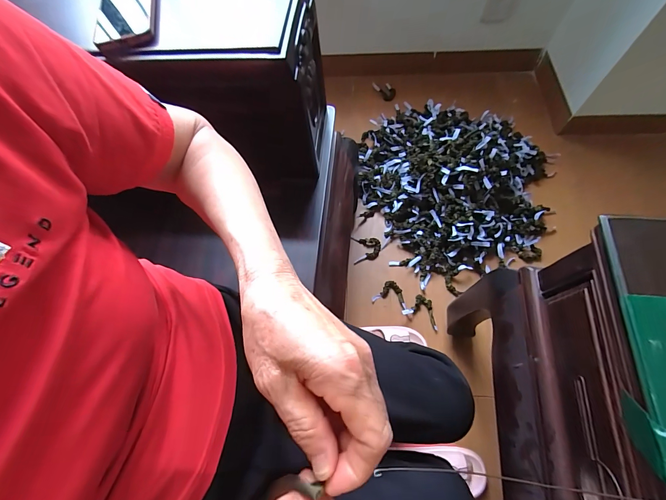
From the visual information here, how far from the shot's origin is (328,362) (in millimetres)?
158

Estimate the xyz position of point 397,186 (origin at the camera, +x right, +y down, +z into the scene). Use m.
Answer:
(0.214, -0.209, 1.007)

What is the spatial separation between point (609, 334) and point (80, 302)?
0.47 m

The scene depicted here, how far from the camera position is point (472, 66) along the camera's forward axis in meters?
1.14

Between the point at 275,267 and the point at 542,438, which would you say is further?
the point at 542,438

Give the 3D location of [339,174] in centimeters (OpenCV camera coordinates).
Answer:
(1.5, -18.0, 72.7)

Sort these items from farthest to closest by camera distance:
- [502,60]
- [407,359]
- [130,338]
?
[502,60]
[407,359]
[130,338]

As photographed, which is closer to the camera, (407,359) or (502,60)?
(407,359)

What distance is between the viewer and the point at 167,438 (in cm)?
25.1

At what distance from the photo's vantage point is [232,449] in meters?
0.29

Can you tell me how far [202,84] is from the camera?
0.44 m

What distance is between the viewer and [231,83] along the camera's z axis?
43.2 centimetres

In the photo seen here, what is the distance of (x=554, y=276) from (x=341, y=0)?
3.453 ft

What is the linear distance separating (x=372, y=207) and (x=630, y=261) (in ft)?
2.44

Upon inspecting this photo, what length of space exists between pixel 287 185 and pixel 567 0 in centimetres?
110.1

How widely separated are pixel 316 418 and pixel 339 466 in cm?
2.8

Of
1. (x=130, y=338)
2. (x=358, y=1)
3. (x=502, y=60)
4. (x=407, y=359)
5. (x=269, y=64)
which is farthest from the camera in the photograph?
(x=502, y=60)

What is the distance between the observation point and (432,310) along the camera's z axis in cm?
88.1

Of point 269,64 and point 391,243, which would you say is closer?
point 269,64

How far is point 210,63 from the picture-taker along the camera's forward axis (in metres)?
0.40

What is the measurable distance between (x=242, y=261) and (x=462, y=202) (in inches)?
32.11

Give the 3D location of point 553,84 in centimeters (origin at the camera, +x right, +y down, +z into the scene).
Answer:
(75.1, -56.4, 103.7)

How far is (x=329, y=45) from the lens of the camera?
1.28 m
